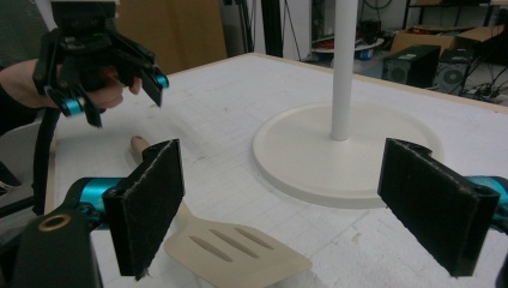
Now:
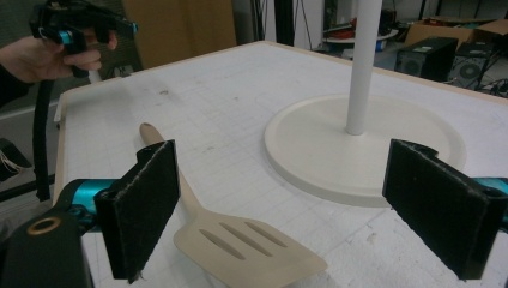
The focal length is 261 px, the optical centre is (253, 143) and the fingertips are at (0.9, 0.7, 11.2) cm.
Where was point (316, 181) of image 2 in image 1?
[303, 186]
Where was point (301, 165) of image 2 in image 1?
[288, 171]
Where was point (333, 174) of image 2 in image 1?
[319, 179]
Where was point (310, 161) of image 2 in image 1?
[298, 167]
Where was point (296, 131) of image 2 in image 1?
[284, 139]
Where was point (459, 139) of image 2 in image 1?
[438, 142]
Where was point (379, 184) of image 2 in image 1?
[364, 186]
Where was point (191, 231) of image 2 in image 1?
[181, 238]
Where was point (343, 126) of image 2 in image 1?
[328, 133]
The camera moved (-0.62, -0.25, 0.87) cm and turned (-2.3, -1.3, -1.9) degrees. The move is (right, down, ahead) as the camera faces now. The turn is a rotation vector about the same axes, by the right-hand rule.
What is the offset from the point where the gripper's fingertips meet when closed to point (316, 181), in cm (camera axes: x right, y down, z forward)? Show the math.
Match in image 1: (303, 186)
Lens distortion: small
With the camera's turn undone = (303, 186) rotated by (2.3, 1.3, 1.9) degrees = (308, 177)
Shift in x = 308 − 316 = -8 px, too small to triangulate
Depth ≈ 23.6 cm
Right of the camera = (x − centre x) × depth / focal length = (316 − 253) × 23.6 / 261 = 5.7 cm
Down from the camera = (y − centre y) × depth / focal length = (181 − 143) × 23.6 / 261 = 3.4 cm
Offset = (right, down, depth) − fingertips = (5.7, 3.4, 23.6) − (0.9, 0.7, 11.2) = (4.8, 2.7, 12.4) cm
Between the fingers? no
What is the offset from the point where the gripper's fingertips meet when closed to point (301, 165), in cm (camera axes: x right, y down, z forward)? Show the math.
Match in image 1: (288, 171)
Lens distortion: small
With the camera's turn undone = (288, 171) rotated by (2.3, 1.3, 1.9) degrees = (293, 162)
Shift in x = 293 − 301 = -8 px, too small to triangulate
Depth ≈ 25.8 cm
Right of the camera = (x − centre x) × depth / focal length = (301 − 253) × 25.8 / 261 = 4.7 cm
Down from the camera = (y − centre y) × depth / focal length = (165 − 143) × 25.8 / 261 = 2.2 cm
Offset = (right, down, depth) − fingertips = (4.7, 2.2, 25.8) − (0.9, 0.7, 11.2) = (3.8, 1.5, 14.6) cm
Between the fingers? no
